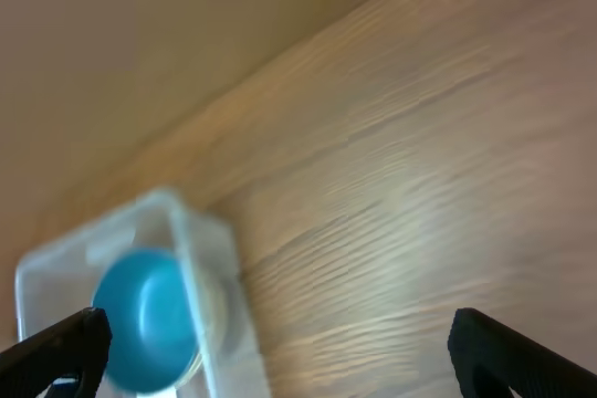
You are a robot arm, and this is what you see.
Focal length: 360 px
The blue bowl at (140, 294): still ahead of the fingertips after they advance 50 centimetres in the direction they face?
no

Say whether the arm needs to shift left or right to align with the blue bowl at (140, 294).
left

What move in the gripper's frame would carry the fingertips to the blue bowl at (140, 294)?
left by 18.6 centimetres; down by 25.4 centimetres; forward by 31.9 centimetres

